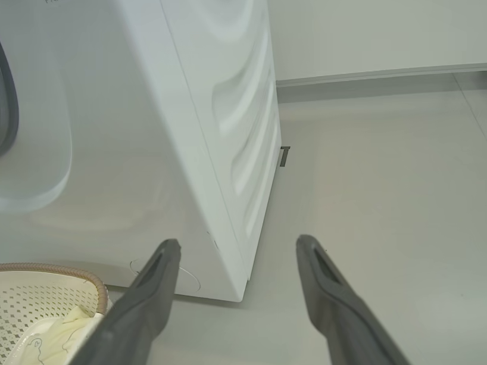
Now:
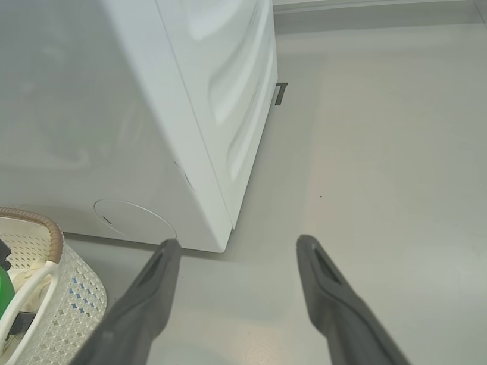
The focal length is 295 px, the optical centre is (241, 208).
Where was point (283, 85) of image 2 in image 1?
[286, 148]
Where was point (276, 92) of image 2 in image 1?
[280, 155]
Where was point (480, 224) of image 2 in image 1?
[466, 274]
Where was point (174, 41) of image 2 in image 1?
[208, 144]
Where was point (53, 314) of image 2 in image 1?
hidden
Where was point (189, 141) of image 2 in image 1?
[216, 213]
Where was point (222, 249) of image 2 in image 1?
[240, 299]
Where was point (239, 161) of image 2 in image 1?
[252, 220]
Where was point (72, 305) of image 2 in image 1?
hidden
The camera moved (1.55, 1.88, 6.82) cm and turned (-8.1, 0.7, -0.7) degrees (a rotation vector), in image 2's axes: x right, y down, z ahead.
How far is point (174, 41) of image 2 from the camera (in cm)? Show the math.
Same point in image 1: (208, 144)
Lens distortion: small
With the camera's turn undone = (208, 144) rotated by (8.1, -0.7, 0.7) degrees = (204, 98)
Parallax in y = 98 - 41 = 57 px
Pixels from centre = 98 - 208 = -110 px
Depth = (focal length * move down - pixels from centre * move ahead) / parallax = (295 * 1.88 - (-110) * 6.82) / 57 = (554.6 - (-750.2)) / 57 = 1304.8 / 57 = 22.9 cm
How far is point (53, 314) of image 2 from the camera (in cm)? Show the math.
Same point in image 1: hidden, so can't triangulate
Depth by eye ~ 29.8 cm
